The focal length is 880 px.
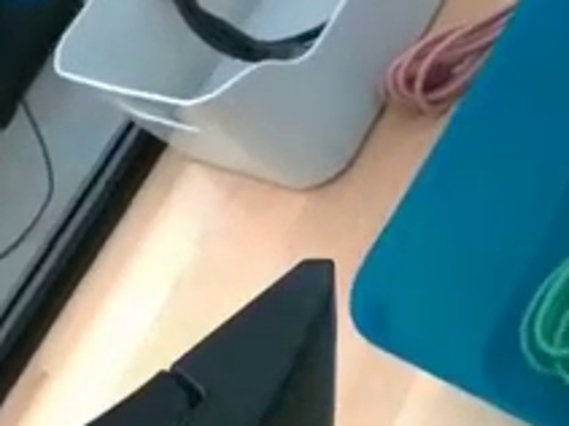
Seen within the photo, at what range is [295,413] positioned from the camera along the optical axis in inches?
3.15

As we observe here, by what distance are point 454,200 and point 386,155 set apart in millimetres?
101

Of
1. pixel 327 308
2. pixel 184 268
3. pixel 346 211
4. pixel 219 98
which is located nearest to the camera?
pixel 327 308

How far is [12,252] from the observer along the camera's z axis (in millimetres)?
2134

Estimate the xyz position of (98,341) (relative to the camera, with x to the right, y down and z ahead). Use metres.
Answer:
(-0.085, 0.059, 0.426)

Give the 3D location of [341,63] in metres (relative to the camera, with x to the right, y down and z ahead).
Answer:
(0.024, -0.062, 0.359)

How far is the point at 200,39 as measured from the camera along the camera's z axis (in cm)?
46.5

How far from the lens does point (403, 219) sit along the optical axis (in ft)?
0.87

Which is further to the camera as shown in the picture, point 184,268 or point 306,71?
point 184,268

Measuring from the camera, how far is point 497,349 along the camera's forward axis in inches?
11.65

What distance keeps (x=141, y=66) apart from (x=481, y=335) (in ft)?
0.77

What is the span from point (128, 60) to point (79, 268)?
10.7 cm

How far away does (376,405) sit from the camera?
31.8 centimetres

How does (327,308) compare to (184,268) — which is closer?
(327,308)

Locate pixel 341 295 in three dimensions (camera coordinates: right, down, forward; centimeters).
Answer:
(2.4, 3.2, 35.2)

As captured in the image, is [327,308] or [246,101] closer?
[327,308]

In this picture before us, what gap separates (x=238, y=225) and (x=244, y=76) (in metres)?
0.10

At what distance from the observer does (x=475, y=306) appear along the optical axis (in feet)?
0.97

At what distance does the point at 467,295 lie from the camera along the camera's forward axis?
29.1 cm

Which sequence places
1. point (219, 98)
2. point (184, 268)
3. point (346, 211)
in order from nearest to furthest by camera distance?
1. point (219, 98)
2. point (346, 211)
3. point (184, 268)

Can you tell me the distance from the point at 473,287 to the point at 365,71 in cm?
12.1

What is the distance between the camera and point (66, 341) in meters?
0.44

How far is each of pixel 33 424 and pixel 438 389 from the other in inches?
8.14
